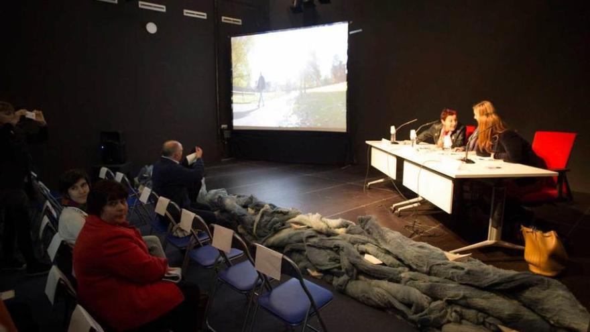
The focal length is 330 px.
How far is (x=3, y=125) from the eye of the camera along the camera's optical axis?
277 cm

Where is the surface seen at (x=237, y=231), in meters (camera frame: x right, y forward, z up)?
(-0.60, 3.51, -0.68)

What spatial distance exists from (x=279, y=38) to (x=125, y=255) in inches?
261

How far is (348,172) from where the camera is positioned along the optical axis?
6770mm

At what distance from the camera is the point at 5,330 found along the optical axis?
112 centimetres

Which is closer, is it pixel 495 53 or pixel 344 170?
pixel 495 53

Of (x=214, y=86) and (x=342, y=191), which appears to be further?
(x=214, y=86)

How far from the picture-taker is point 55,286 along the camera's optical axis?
1.53 metres

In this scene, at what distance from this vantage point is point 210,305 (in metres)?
2.07

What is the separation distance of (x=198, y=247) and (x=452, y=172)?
2.25 meters

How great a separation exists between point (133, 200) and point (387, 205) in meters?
3.31

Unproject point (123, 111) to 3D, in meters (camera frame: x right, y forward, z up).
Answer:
(-3.25, 6.31, 1.04)

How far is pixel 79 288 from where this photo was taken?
5.00ft

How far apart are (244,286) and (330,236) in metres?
1.22

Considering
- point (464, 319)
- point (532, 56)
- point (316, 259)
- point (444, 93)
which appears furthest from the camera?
point (444, 93)

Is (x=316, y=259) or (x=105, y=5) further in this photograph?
(x=105, y=5)

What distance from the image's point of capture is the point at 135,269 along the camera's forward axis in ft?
4.94

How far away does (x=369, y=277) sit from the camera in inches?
97.8

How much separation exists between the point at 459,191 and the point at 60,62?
6337mm

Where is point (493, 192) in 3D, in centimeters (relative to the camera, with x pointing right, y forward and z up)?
(176, 295, -23)

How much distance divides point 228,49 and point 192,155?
5.10 meters

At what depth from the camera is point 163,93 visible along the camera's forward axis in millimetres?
6855

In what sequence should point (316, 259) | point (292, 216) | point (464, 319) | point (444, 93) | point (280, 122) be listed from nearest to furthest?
1. point (464, 319)
2. point (316, 259)
3. point (292, 216)
4. point (444, 93)
5. point (280, 122)
